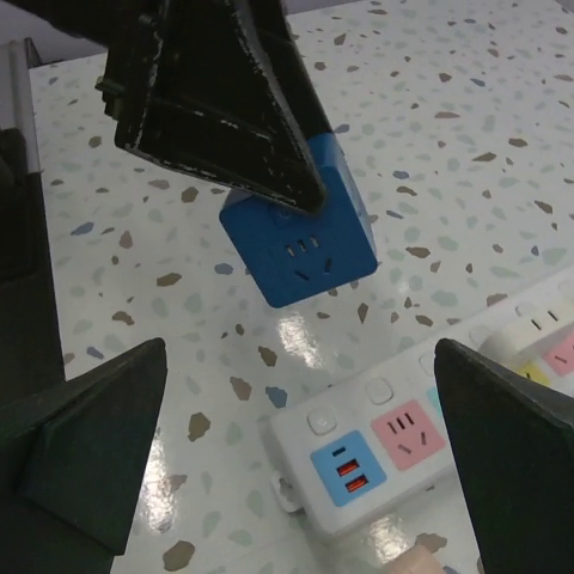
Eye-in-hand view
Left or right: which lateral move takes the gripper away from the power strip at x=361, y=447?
left
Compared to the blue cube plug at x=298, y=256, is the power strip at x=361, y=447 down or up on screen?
down
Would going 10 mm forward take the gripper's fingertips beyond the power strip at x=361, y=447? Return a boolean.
false
